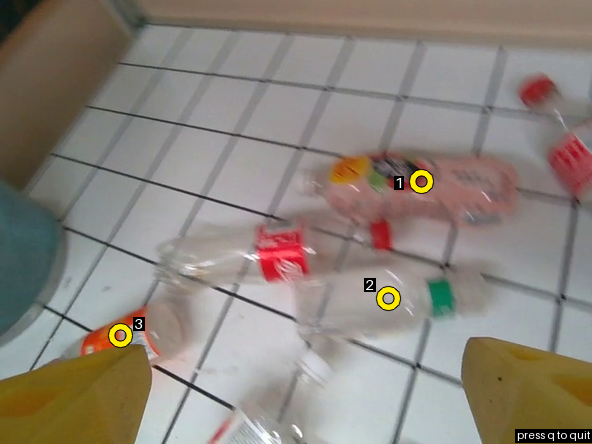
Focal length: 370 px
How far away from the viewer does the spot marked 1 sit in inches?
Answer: 13
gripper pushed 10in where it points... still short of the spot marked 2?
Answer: nope
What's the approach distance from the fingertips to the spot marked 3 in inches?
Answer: 8
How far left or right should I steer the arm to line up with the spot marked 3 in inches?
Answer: left: 7
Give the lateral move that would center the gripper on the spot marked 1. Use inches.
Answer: right: 4
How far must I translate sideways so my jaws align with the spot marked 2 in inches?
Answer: right: 3
